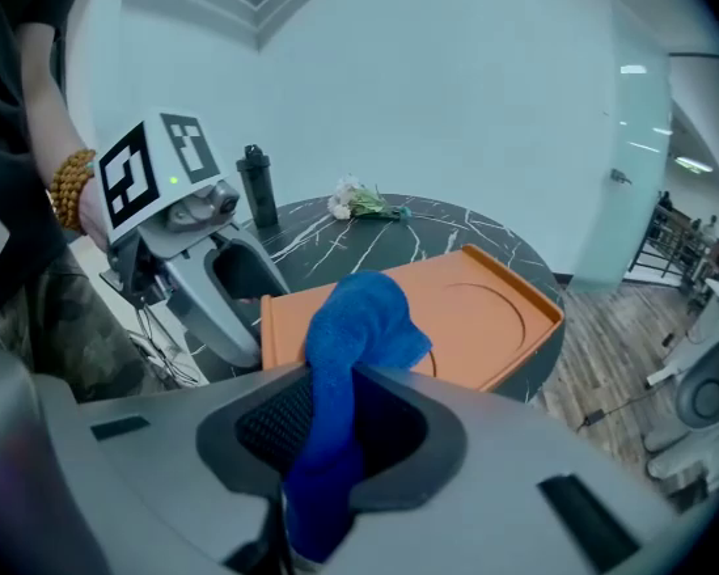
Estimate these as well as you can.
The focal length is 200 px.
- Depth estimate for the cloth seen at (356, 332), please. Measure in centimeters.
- Around 11.0 centimeters.
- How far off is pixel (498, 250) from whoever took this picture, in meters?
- Close to 0.386 meters.
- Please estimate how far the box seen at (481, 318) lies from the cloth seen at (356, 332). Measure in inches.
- 4.6 inches
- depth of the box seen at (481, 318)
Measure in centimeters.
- It's roughly 16.0 centimeters from the lens.
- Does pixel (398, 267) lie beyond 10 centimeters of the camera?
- Yes.
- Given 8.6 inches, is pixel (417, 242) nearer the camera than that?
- No.
